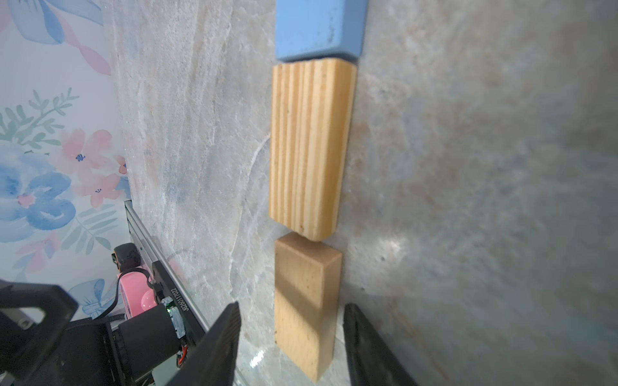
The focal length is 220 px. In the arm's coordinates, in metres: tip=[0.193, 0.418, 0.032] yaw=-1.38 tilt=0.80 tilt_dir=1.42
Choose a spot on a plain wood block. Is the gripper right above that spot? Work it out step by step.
Plain wood block: pixel (306, 308)
Going straight down, the gripper lands at: (303, 311)
Offset right in the picture ≈ 0.002 m
Offset up in the picture ≈ 0.003 m
Picture right, in the arm's axes = (cos(yaw), sin(yaw)) = (cos(-1.38), sin(-1.38)) = (0.190, -0.982)
Picture up, in the arm's axes = (-sin(yaw), cos(yaw)) = (0.982, 0.190)
Move = offset right * picture right + offset up * picture up = 0.002 * (0.190, -0.982) + 0.003 * (0.982, 0.190) = (0.003, -0.001) m
Target = tip + move = (0.193, 0.418) + (0.003, -0.001) = (0.196, 0.417) m
Length of the move = sqrt(0.003^2 + (-0.001)^2) = 0.003 m
Lined up (within 0.02 m)? 0.003 < 0.02, so yes
